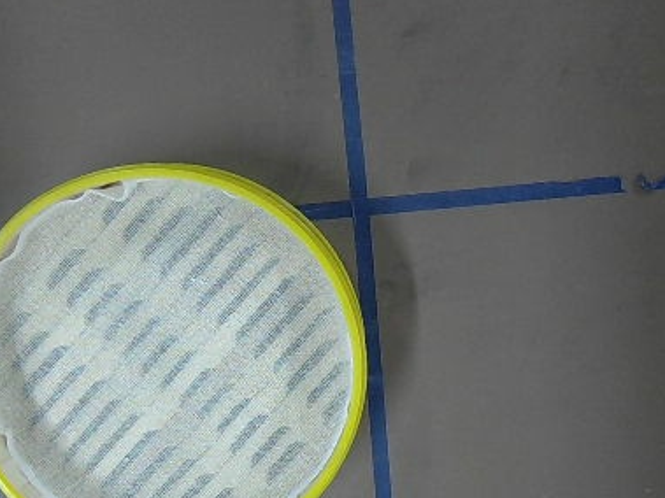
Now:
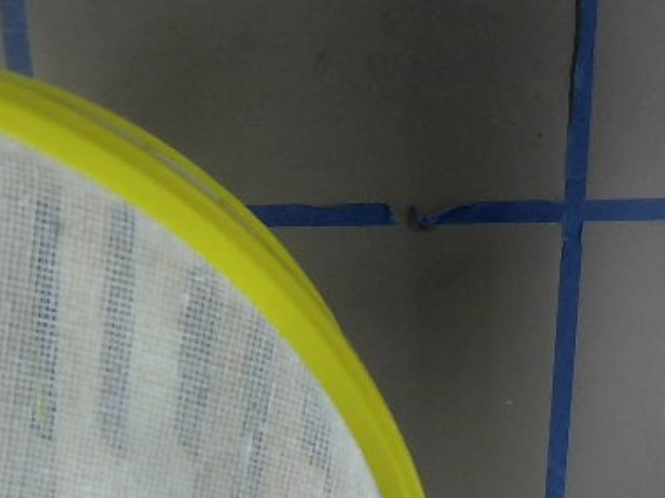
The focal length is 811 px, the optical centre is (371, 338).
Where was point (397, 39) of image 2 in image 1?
[620, 53]
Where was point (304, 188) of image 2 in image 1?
[554, 169]
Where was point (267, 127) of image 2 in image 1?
[526, 125]
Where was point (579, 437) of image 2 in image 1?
out of view
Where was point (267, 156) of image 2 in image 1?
[526, 147]
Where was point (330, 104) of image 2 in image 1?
[572, 104]
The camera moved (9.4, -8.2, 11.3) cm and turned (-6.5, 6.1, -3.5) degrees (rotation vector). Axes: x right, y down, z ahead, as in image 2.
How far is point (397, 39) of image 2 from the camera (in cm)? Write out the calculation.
Same point in image 1: (620, 53)
Lens distortion: small
Without the rotation = (620, 53) rotated by (6.5, -6.1, 3.5) degrees = (557, -31)
Shift in x = 557 − 397 = 160 px
Pixels from centre = 557 − 371 = 186 px
Depth = (focal length × move right − pixels from centre × move ahead) / shift = (811 × 9.4 − 186 × 11.3) / 160 = (7623.4 − 2101.8) / 160 = 5521.6 / 160 = 34.5 cm
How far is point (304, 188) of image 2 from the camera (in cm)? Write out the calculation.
Same point in image 1: (554, 169)
Lens distortion: small
Without the rotation = (554, 169) rotated by (6.5, -6.1, 3.5) degrees = (482, 84)
Shift in x = 482 − 304 = 178 px
Pixels from centre = 482 − 371 = 111 px
Depth = (focal length × move right − pixels from centre × move ahead) / shift = (811 × 9.4 − 111 × 11.3) / 178 = (7623.4 − 1254.3) / 178 = 6369.1 / 178 = 35.8 cm
